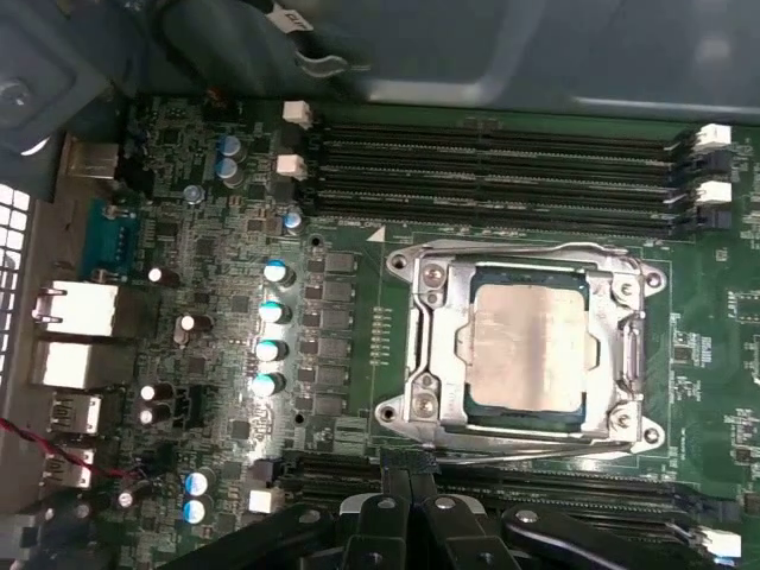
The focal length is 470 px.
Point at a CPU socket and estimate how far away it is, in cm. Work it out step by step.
Pixel: (526, 339)
Edges: (407, 341), (642, 352)
Size in pixels = sqrt((642 - 407)^2 + (352 - 341)^2) = 235 px
True size: about 8.4 cm
Distance from the camera = focal length * true size / size in pixels = 470 * 8.4 / 235 = 16.8 cm
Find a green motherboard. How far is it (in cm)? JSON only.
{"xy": [344, 337], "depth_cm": 17.4}
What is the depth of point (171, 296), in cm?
18.1
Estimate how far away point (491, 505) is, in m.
0.164
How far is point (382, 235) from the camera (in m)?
0.181
